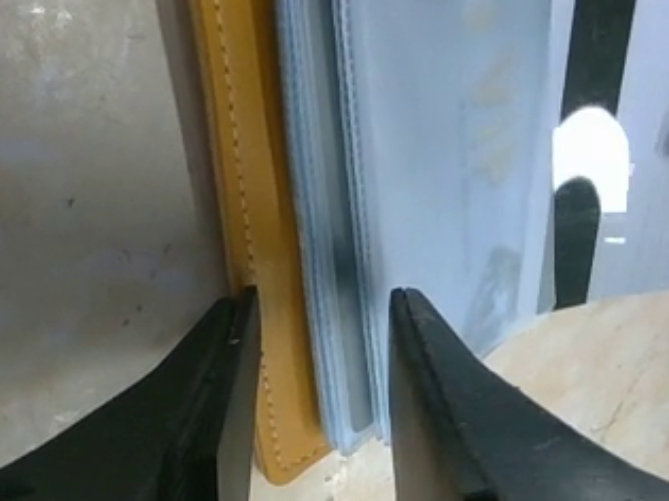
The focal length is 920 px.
[request] closest to cam between pixel [402, 122] and pixel [451, 457]?
A: pixel [451, 457]
B: pixel [402, 122]
[reply] A
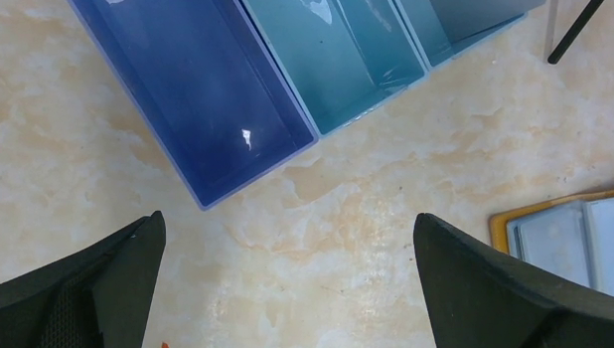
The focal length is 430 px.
[request] closest to cam between pixel [280, 150] and pixel [596, 83]?
A: pixel [280, 150]
B: pixel [596, 83]
[reply] A
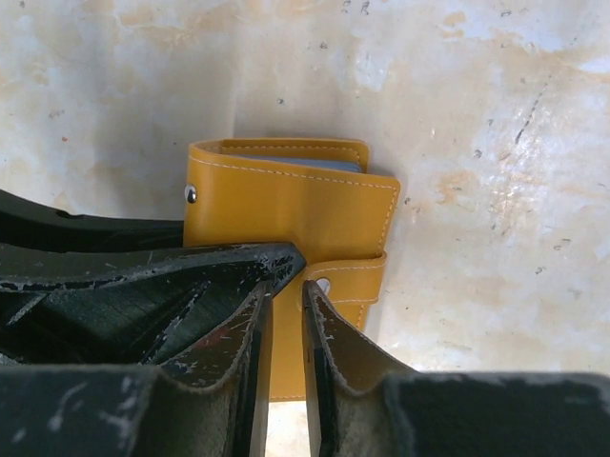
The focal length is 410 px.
[request] closest to cam between pixel [22, 52] and pixel [221, 309]?
A: pixel [22, 52]
B: pixel [221, 309]
[reply] B
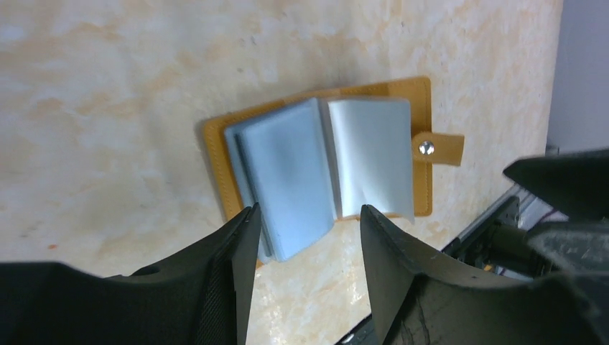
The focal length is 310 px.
[request] closest to cam between pixel [235, 286] and pixel [356, 176]?
A: pixel [235, 286]
B: pixel [356, 176]
[reply] A
